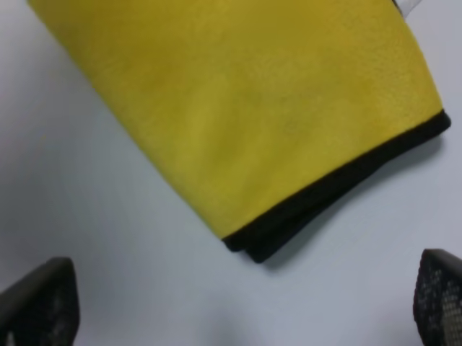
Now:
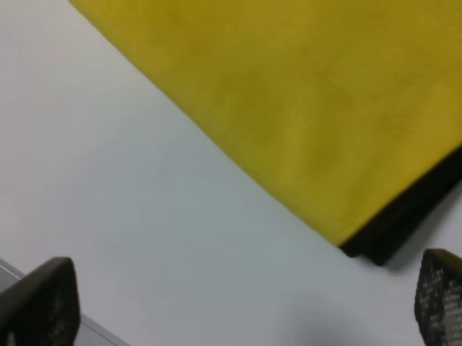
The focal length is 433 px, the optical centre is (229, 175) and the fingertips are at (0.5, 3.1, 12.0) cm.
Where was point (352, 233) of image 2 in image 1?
[239, 228]
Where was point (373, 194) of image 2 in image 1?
[263, 195]
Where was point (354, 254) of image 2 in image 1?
[237, 249]
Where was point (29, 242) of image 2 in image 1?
out of view
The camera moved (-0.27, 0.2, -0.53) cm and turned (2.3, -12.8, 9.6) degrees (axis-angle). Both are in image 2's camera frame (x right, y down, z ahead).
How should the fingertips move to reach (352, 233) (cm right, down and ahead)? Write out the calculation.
Match in image 1: (239, 228)
Lens distortion: small
Without the rotation = (239, 228) rotated by (-2.3, 12.8, -9.6) degrees = (349, 237)
Disparity in y = 237 − 233 = 4 px, too small to triangulate
Depth ≈ 20.9 cm
Right of the camera = (x − centre x) × depth / focal length = (352 − 229) × 20.9 / 433 = 5.9 cm
Down from the camera = (y − centre y) × depth / focal length = (233 − 175) × 20.9 / 433 = 2.8 cm
Offset = (right, down, depth) − fingertips = (5.9, 2.8, 20.9) − (0.5, 3.1, 12.0) = (5.4, -0.3, 8.9) cm
Is that point where the fingertips would close? no
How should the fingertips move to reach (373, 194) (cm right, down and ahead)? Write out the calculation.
Match in image 1: (263, 195)
Lens distortion: small
Without the rotation = (263, 195) rotated by (-2.3, 12.8, -9.6) degrees = (368, 199)
Disparity in x = 368 − 373 = -5 px, too small to triangulate
Depth ≈ 20.7 cm
Right of the camera = (x − centre x) × depth / focal length = (373 − 229) × 20.7 / 433 = 6.9 cm
Down from the camera = (y − centre y) × depth / focal length = (194 − 175) × 20.7 / 433 = 0.9 cm
Offset = (right, down, depth) − fingertips = (6.9, 0.9, 20.7) − (0.5, 3.1, 12.0) = (6.4, -2.2, 8.7) cm
Is that point where the fingertips would close? no
